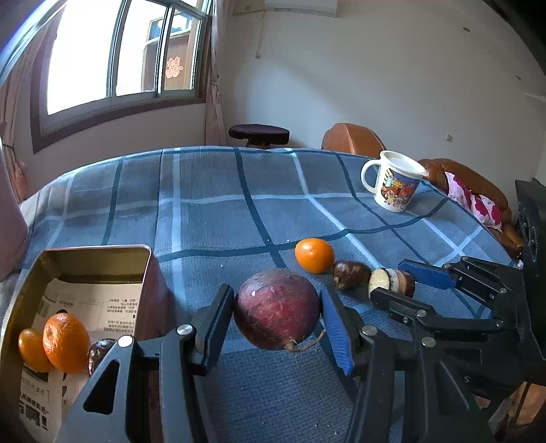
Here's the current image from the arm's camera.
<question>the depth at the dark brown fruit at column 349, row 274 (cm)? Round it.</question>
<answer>Approximately 18cm.</answer>
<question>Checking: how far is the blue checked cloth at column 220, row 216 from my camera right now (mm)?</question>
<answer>The camera is 264mm from the blue checked cloth at column 220, row 216.</answer>
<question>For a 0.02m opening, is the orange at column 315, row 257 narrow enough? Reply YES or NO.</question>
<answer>NO</answer>
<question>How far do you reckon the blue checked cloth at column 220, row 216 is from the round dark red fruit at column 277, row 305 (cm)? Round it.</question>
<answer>Roughly 19cm in a straight line.</answer>
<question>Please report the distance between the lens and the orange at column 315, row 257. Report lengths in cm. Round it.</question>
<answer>It's 20cm away.</answer>
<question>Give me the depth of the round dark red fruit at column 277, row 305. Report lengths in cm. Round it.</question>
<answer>The camera is 10cm from the round dark red fruit at column 277, row 305.</answer>
